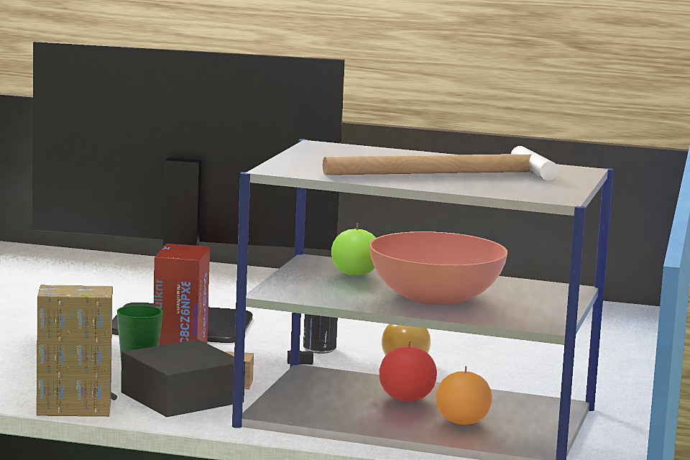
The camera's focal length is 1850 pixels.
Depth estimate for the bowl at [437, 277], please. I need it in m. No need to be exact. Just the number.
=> 2.5
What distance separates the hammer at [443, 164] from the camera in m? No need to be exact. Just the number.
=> 2.5
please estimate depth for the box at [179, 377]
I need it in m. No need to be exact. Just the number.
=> 2.6
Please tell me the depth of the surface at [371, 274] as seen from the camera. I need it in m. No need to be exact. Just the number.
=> 2.7
